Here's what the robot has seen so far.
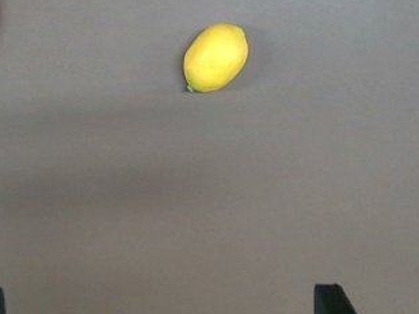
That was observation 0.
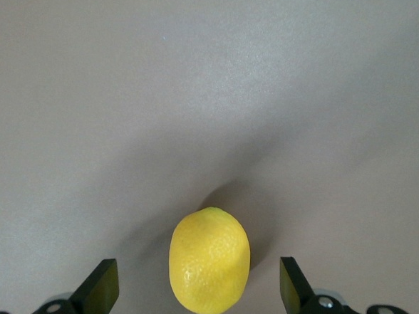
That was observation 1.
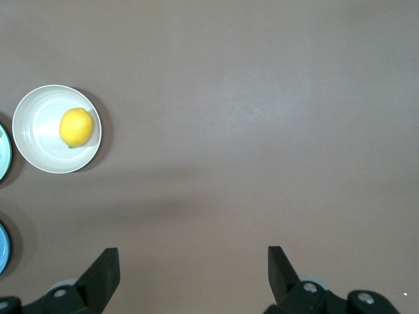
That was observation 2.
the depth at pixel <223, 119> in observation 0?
0.657 m
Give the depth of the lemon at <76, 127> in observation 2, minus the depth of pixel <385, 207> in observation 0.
-0.154 m
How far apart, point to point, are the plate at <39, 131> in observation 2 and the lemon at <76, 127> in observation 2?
0.126 m
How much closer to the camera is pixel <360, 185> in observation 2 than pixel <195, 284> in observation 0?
0.099 m
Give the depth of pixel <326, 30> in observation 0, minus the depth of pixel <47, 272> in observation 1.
0.373 m
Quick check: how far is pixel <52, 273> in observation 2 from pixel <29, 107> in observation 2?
0.407 m
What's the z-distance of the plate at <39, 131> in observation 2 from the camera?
0.581 m
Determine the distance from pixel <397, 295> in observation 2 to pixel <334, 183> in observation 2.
0.338 m
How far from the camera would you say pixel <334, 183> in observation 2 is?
0.611 m
